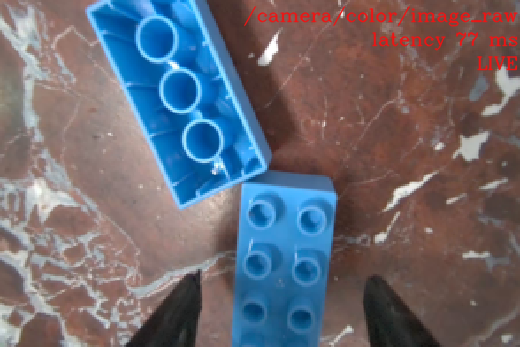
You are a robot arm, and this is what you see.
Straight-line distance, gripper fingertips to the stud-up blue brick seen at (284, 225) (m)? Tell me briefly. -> Approximately 0.025 meters.
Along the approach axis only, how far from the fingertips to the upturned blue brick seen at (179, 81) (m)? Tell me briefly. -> 0.021 meters or so.
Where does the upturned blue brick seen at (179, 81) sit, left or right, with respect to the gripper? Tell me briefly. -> Left!
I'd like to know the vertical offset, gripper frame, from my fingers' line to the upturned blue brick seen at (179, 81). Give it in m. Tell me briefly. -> 0.065 meters up in the tool frame.
